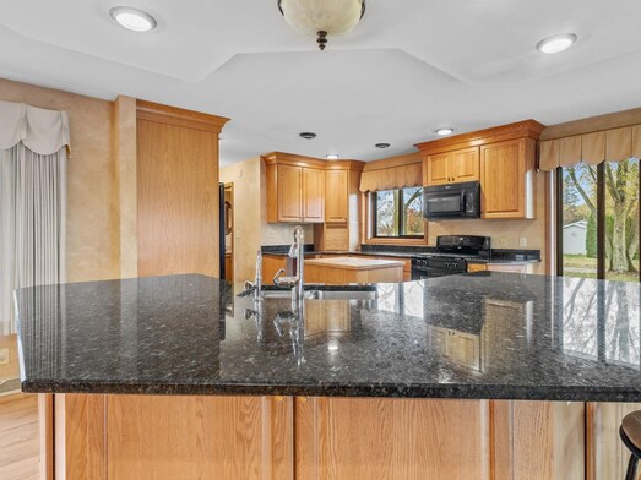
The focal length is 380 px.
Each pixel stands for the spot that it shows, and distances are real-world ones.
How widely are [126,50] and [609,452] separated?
2.84 meters

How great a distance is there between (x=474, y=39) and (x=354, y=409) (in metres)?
1.87

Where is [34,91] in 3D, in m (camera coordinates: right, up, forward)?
(-2.13, 1.12, 2.96)

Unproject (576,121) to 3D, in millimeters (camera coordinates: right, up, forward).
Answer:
(2575, 1190, 3620)

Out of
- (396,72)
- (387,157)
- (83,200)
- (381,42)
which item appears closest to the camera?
(381,42)

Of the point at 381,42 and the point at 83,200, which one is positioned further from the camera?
the point at 83,200

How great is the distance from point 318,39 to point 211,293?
1122 mm

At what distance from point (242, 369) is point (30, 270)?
9.45 feet

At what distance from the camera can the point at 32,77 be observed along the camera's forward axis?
9.23 feet

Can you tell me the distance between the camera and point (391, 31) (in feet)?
5.99

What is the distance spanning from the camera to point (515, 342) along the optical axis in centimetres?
87

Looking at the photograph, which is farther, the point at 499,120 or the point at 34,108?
the point at 499,120

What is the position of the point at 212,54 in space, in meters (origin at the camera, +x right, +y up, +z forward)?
(-0.59, 1.03, 2.13)

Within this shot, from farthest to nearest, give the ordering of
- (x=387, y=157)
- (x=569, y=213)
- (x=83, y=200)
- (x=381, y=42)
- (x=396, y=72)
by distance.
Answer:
1. (x=387, y=157)
2. (x=569, y=213)
3. (x=83, y=200)
4. (x=396, y=72)
5. (x=381, y=42)

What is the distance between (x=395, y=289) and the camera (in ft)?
5.80

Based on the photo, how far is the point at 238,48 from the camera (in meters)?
2.06

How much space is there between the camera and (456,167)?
4.32 metres

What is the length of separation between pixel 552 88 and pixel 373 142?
2.17m

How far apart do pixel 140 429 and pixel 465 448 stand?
68cm

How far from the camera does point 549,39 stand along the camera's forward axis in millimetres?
1809

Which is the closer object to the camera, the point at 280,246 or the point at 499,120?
the point at 499,120

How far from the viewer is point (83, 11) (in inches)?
68.5

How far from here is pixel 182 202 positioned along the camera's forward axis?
11.5 ft
